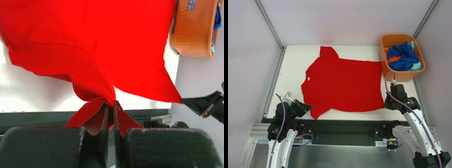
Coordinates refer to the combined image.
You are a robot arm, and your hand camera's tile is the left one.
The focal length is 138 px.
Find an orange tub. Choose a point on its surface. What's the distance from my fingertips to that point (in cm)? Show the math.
Where the fingertips would meet: at (109, 103), depth: about 14.9 cm
Orange tub: at (192, 31), depth: about 57.5 cm
Forward = object depth - fingertip depth = 57.5 - 14.9 = 42.6 cm
Right of the fingertips: about 34.9 cm
Down from the fingertips: about -25.4 cm
Straight-line distance = sqrt(forward^2 + right^2 + down^2) = sqrt(42.6^2 + 34.9^2 + (-25.4)^2) = 60.6 cm
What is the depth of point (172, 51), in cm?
70.0
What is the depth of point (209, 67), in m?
0.766
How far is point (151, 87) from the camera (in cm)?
44.9
